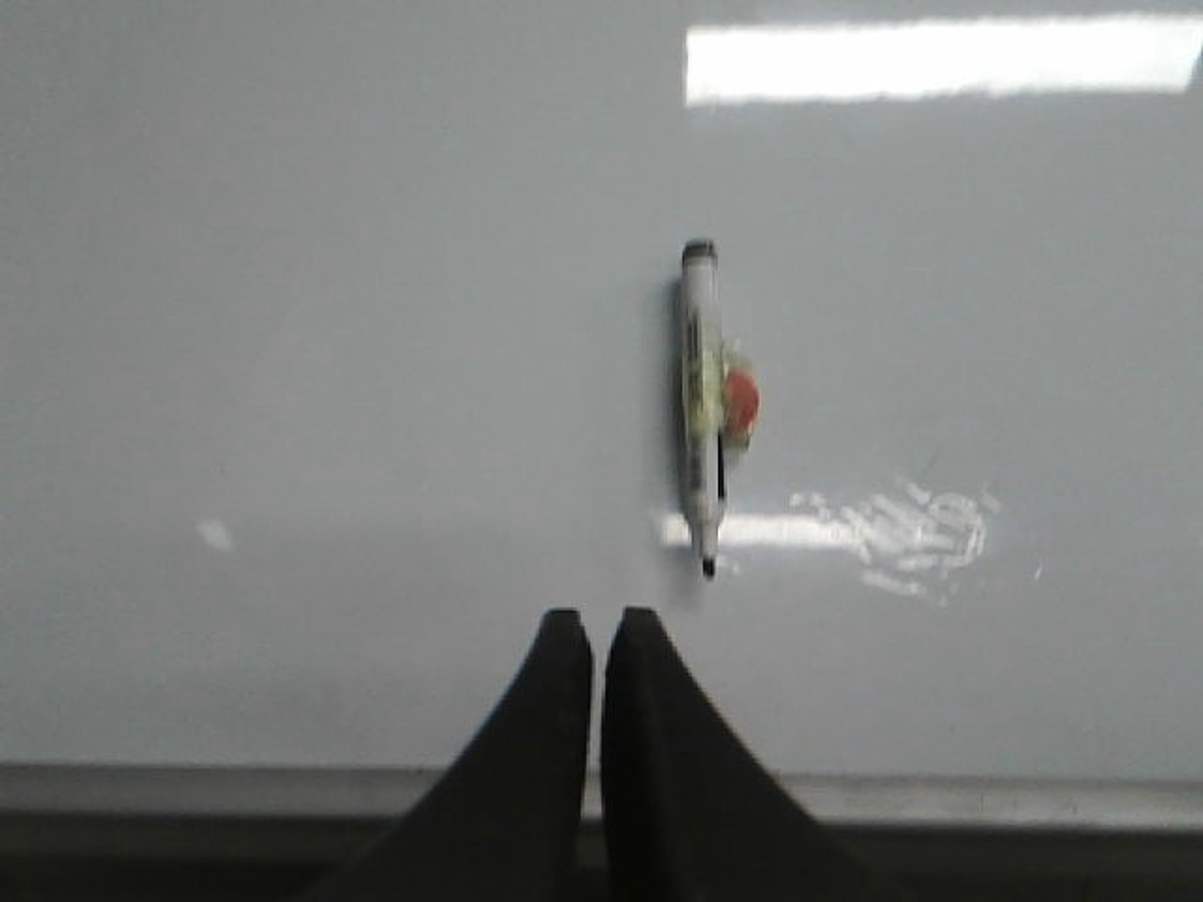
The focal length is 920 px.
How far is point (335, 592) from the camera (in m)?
0.371
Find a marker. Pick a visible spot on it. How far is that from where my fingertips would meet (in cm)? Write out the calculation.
Where the fingertips would meet: at (599, 676), depth ~ 11.6 cm
Marker: at (700, 262), depth ~ 37.0 cm
Forward = object depth - fingertip depth = 37.0 - 11.6 = 25.4 cm
Right of the fingertips ~ 3.9 cm
Down from the fingertips ~ -9.3 cm
Straight-line distance = sqrt(forward**2 + right**2 + down**2) = sqrt(25.4**2 + 3.9**2 + (-9.3)**2) = 27.3 cm
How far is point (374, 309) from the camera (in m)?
0.391
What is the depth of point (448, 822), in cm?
7.0
